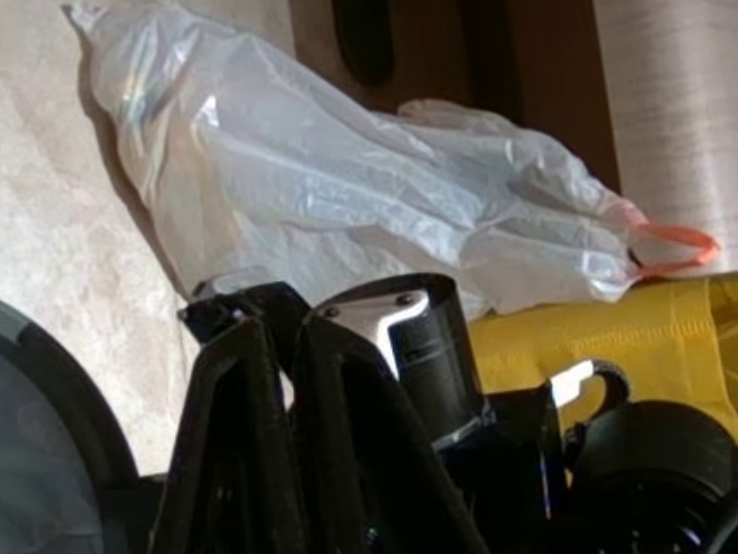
<question>Point to the full trash bag.</question>
<answer>(322, 162)</answer>
